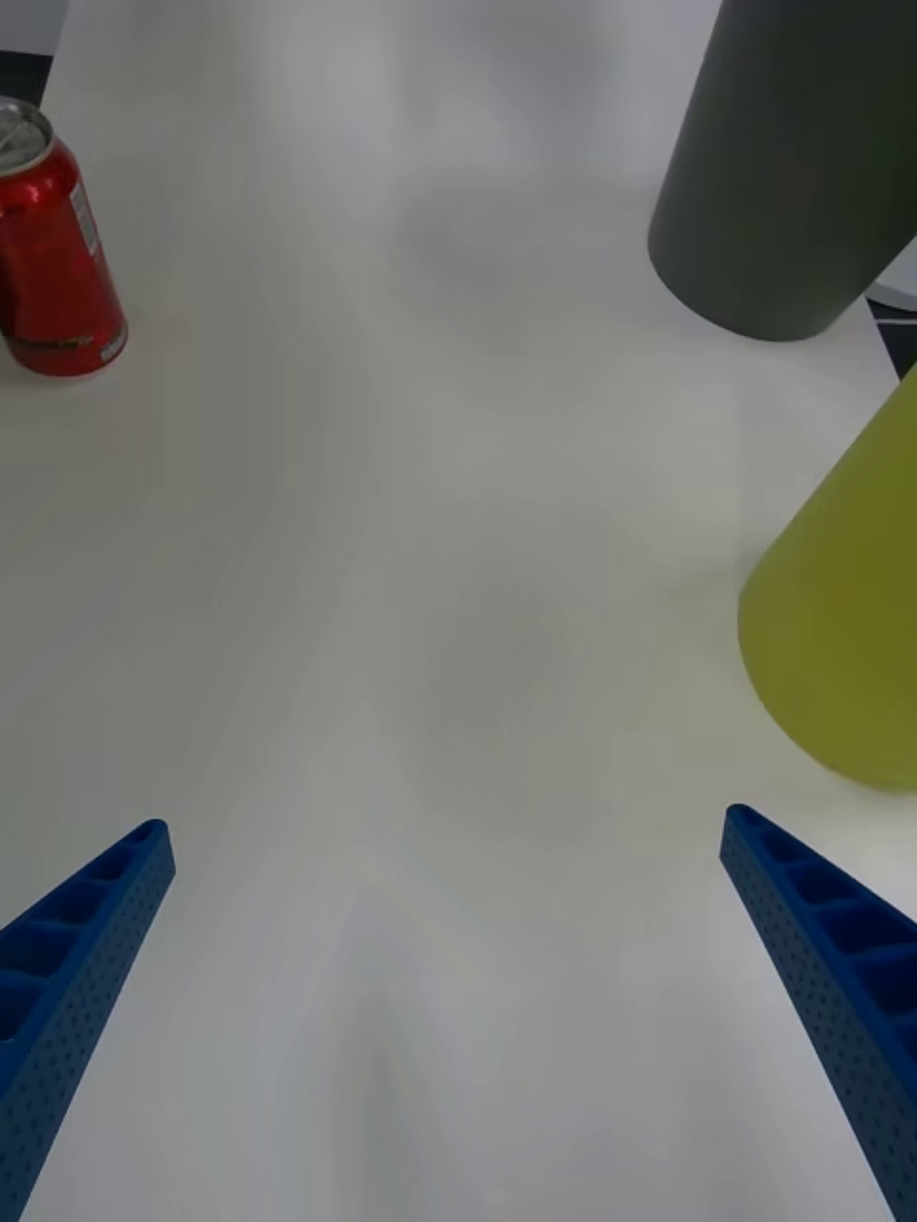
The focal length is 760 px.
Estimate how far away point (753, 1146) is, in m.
0.321
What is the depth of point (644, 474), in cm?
47.1
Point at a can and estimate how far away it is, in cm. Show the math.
Pixel: (58, 243)
Endpoints: (63, 144), (63, 377)
Span in pixels = 377 − 144 = 233 px
Real span ≈ 11.8 cm
Depth = focal length × real span / span in pixels = 760 × 11.8 / 233 = 38.5 cm
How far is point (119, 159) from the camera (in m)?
0.516
